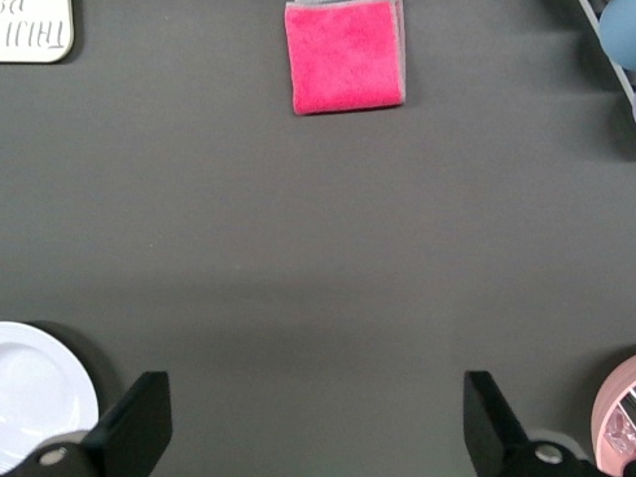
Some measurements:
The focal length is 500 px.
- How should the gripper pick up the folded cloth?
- Pinch it gently, keeping the folds together.
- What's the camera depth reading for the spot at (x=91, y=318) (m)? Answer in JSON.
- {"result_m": 0.668}
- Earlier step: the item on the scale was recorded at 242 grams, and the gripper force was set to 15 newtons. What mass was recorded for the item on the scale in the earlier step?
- The recorded mass was 242 grams.
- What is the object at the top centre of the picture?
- It is a folded bright pink cloth.
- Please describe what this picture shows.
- The picture shows a grey surface viewed from above, with a folded pink cloth, a round white dish, a pink container and other partly visible items around the edges, and two black gripper fingers at the bottom.
